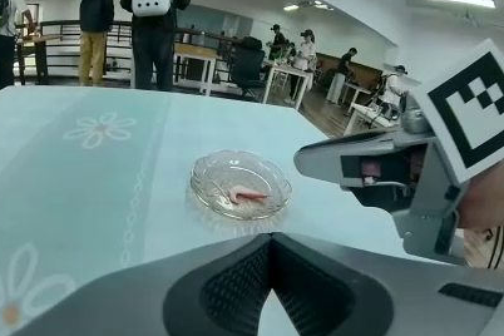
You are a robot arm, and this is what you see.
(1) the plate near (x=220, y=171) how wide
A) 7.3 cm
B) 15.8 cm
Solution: B
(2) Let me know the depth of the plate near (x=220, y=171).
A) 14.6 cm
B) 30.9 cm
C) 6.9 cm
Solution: B
